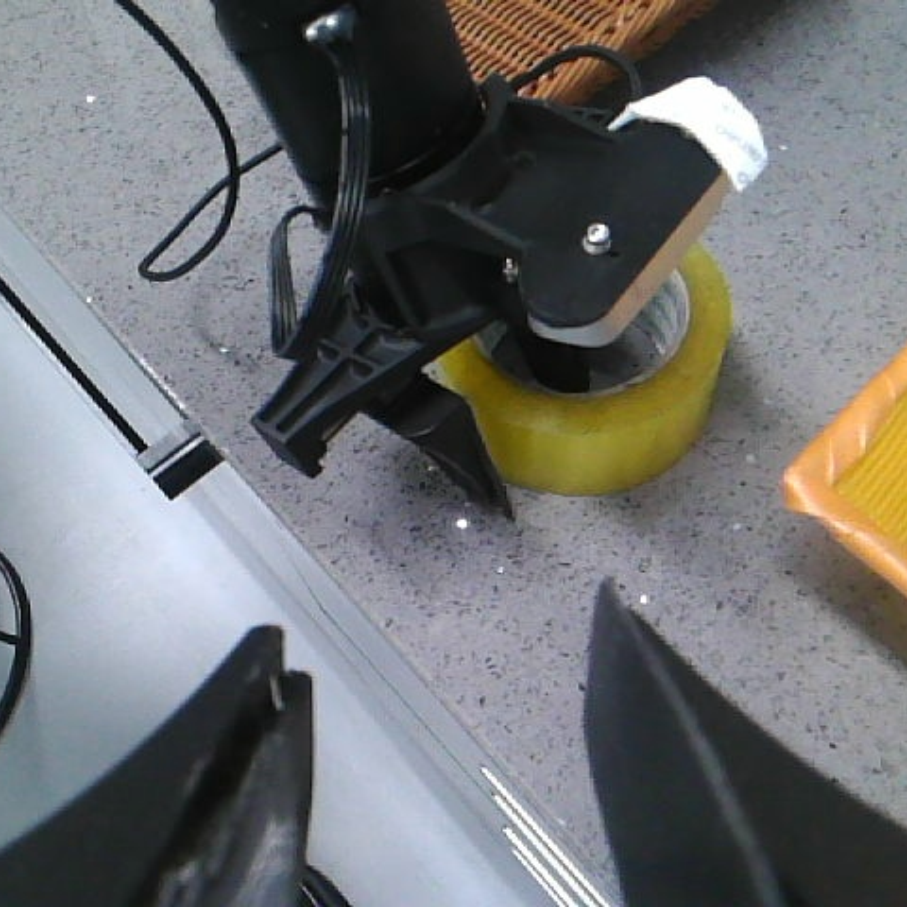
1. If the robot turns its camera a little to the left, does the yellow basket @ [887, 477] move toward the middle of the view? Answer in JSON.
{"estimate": "no"}
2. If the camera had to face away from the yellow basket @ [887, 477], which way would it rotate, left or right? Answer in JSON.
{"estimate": "left"}
